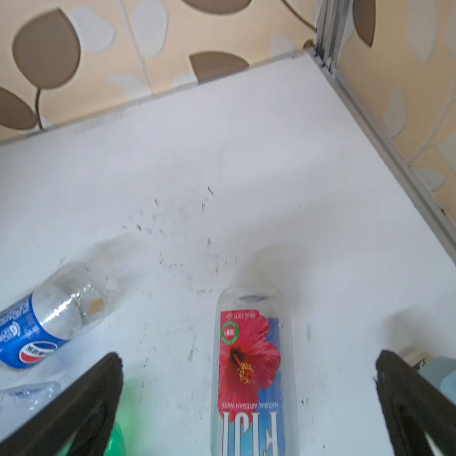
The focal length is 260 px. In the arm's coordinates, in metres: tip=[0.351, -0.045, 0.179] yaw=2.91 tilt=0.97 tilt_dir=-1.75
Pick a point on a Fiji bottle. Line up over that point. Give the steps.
Fiji bottle: at (247, 355)
Where the gripper would land: (257, 369)
Error right in the picture ≈ -0.007 m
Error up in the picture ≈ 0.009 m
Picture right, in the arm's axes = (cos(yaw), sin(yaw)) = (cos(2.91), sin(2.91)) = (-0.973, 0.230)
Picture up, in the arm's axes = (-sin(yaw), cos(yaw)) = (-0.230, -0.973)
Move = error right × picture right + error up × picture up = -0.007 × (-0.973, 0.230) + 0.009 × (-0.230, -0.973) = (0.005, -0.010) m
New position = tip + move = (0.351, -0.045) + (0.005, -0.010) = (0.356, -0.055) m
Length of the move = √(0.005² + (-0.010)²) = 0.011 m
Lined up to begin with (within 0.02 m)? 0.011 < 0.02, so yes
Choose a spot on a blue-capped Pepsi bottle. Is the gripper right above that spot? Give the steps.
Blue-capped Pepsi bottle: at (34, 331)
Where the gripper would land: (257, 369)
Error right in the picture ≈ -0.193 m
Error up in the picture ≈ 0.029 m
Picture right, in the arm's axes = (cos(yaw), sin(yaw)) = (cos(2.91), sin(2.91)) = (-0.973, 0.230)
Picture up, in the arm's axes = (-sin(yaw), cos(yaw)) = (-0.230, -0.973)
Move = error right × picture right + error up × picture up = -0.193 × (-0.973, 0.230) + 0.029 × (-0.230, -0.973) = (0.181, -0.073) m
New position = tip + move = (0.351, -0.045) + (0.181, -0.073) = (0.532, -0.118) m
Length of the move = √(0.181² + (-0.073)²) = 0.195 m
Lined up (within 0.02 m)? 0.195 ≥ 0.02, so no
